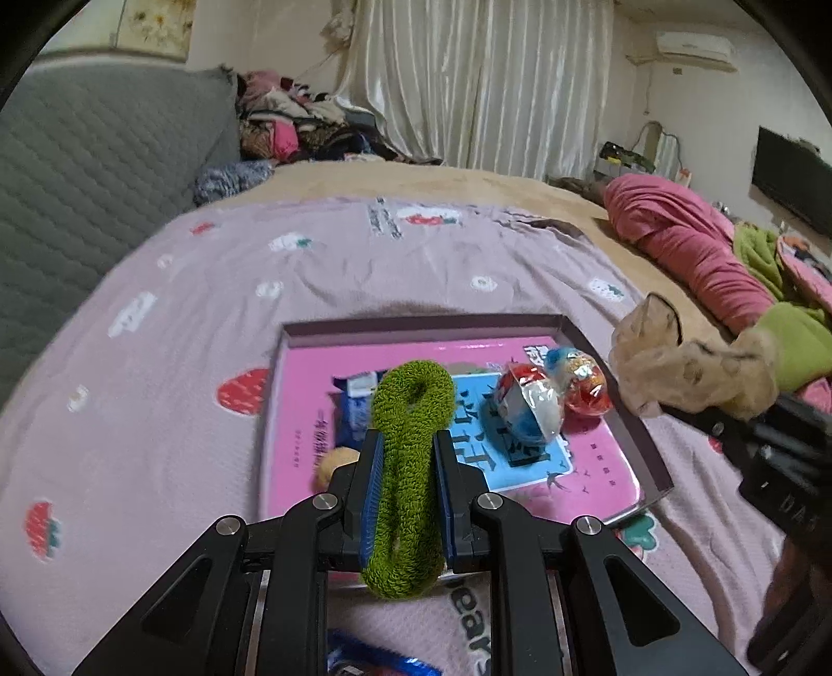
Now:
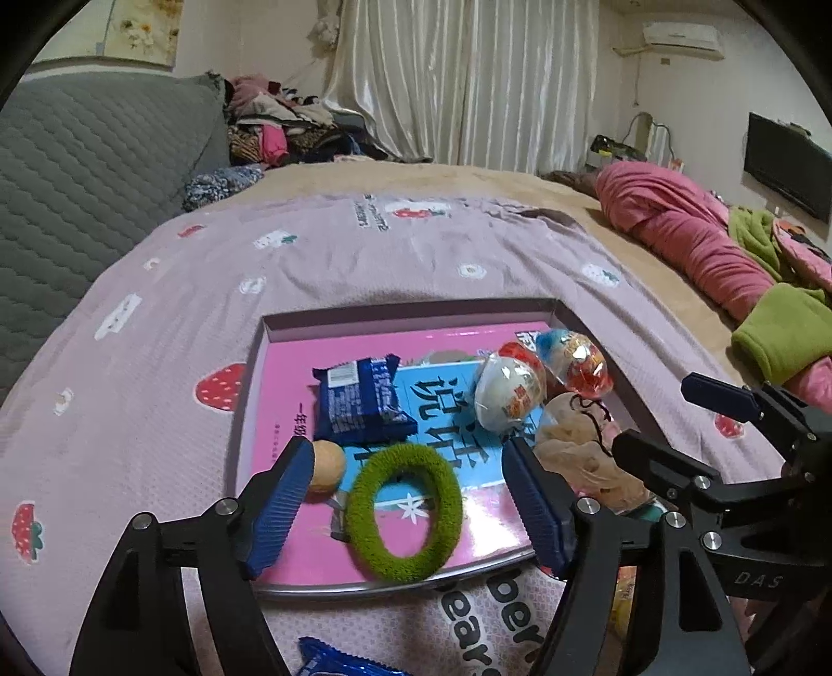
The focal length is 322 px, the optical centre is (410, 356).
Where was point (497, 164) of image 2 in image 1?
[506, 168]
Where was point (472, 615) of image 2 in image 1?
[478, 609]
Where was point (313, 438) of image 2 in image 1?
[335, 444]
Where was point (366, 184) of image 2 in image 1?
[378, 187]
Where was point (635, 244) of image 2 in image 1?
[640, 256]
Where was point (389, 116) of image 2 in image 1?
[400, 115]
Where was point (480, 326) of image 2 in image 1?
[490, 340]
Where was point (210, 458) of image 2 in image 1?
[233, 461]
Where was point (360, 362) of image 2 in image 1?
[379, 373]
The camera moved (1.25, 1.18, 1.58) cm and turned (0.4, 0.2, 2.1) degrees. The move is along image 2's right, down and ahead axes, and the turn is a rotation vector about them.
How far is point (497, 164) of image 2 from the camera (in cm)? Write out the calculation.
Same point in image 1: (506, 168)
Lens distortion: too large to triangulate
Depth ≈ 225.1 cm
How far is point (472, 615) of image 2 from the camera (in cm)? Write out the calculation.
Same point in image 1: (478, 609)
Lens distortion: too large to triangulate
Depth ≈ 13.4 cm
